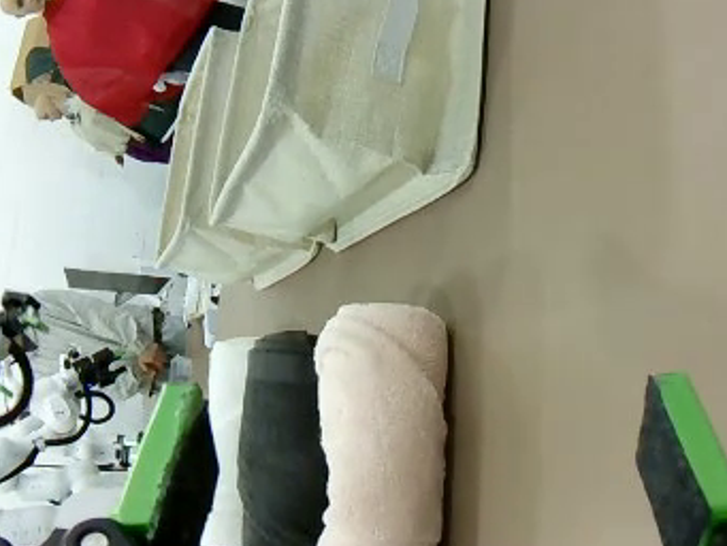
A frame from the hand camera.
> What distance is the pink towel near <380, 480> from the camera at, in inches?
16.2 inches.
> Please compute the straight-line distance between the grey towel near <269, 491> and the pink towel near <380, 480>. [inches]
7.4 inches.
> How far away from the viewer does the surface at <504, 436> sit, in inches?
15.4 inches.
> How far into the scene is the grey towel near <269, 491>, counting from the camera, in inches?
22.5 inches.
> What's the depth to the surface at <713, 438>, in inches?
4.4 inches.
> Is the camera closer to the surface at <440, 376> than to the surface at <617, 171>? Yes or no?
No.
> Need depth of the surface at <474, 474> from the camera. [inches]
16.3 inches.
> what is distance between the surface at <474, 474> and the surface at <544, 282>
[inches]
4.6 inches.
